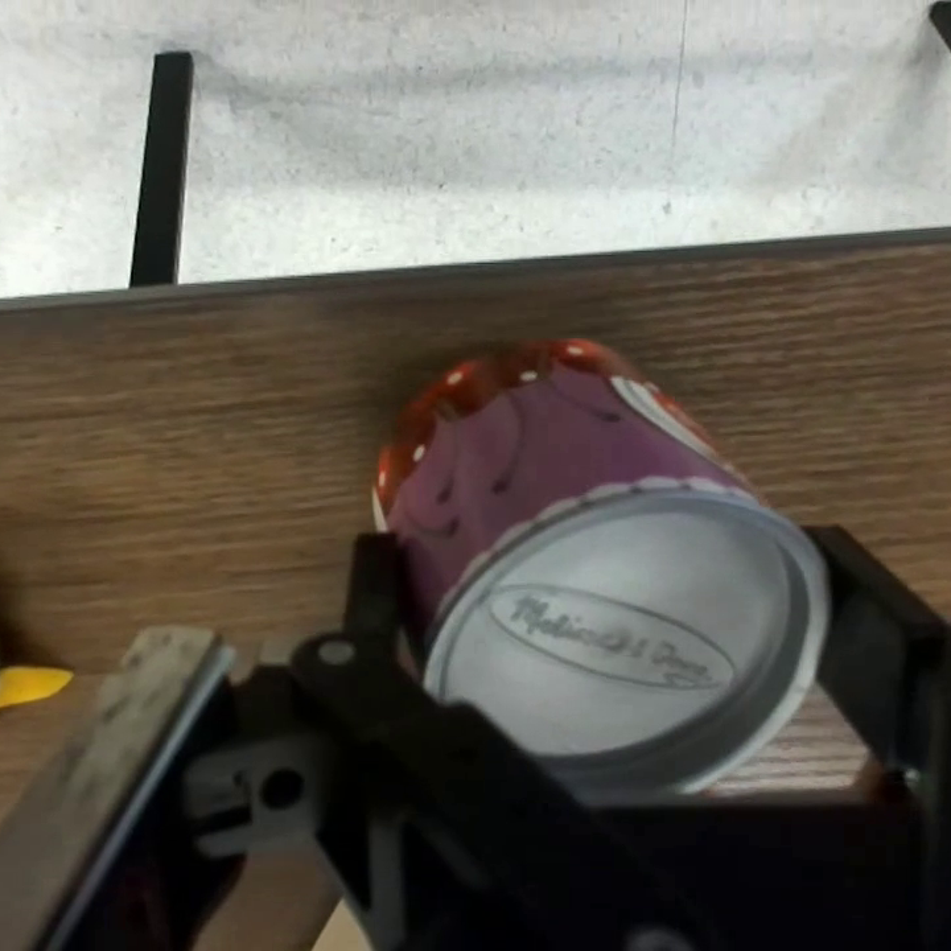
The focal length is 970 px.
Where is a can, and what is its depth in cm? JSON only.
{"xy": [621, 592], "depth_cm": 15.5}
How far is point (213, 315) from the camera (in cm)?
19.6
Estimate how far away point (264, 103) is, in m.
0.89
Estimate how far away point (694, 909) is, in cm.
7.3
